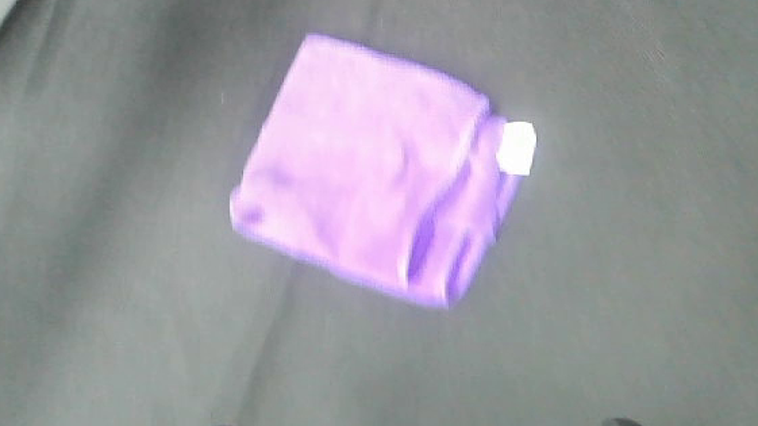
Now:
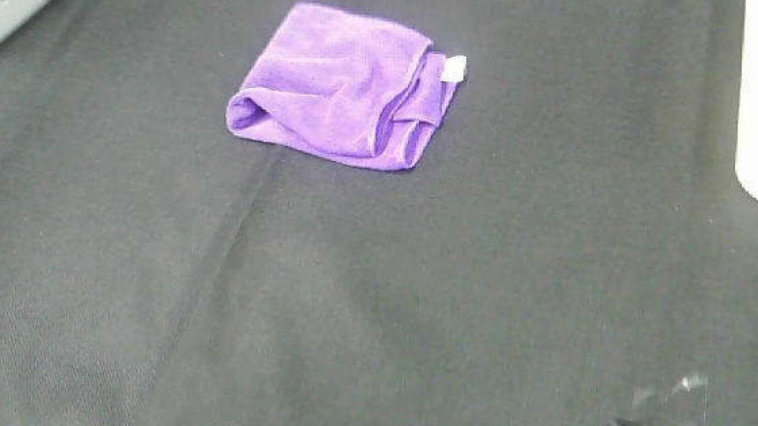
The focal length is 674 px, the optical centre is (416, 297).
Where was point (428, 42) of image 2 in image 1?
[482, 105]
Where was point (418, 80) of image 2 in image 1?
[467, 167]
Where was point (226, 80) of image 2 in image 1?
[230, 139]
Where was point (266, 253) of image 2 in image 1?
[284, 403]
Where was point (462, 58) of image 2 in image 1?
[529, 129]
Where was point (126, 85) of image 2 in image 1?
[116, 140]
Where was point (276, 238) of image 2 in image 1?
[294, 383]
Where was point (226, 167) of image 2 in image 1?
[236, 274]
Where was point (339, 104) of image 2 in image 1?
[365, 206]
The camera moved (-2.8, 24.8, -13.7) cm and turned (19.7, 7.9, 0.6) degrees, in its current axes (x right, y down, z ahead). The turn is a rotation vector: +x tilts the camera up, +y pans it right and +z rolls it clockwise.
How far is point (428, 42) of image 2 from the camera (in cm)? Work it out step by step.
In image 1: (482, 105)
Lens distortion: small
With the camera's turn undone = (482, 105) rotated by (-19.7, -7.9, -0.6) degrees = (387, 342)
Disparity in y = 342 - 42 = 300 px
Pixels from centre = 342 - 297 = 45 px
Depth = (focal length * move down - pixels from centre * move ahead) / disparity = (674 * 24.8 - 45 * (-13.7)) / 300 = (16715.2 - (-616.5)) / 300 = 17331.7 / 300 = 57.8 cm
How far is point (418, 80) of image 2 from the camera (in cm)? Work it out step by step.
In image 1: (467, 167)
Lens distortion: small
With the camera's turn undone = (467, 167) rotated by (-19.7, -7.9, -0.6) degrees = (373, 401)
Disparity in y = 401 - 80 = 321 px
Pixels from centre = 401 - 297 = 104 px
Depth = (focal length * move down - pixels from centre * move ahead) / disparity = (674 * 24.8 - 104 * (-13.7)) / 321 = (16715.2 - (-1424.8)) / 321 = 18140 / 321 = 56.5 cm
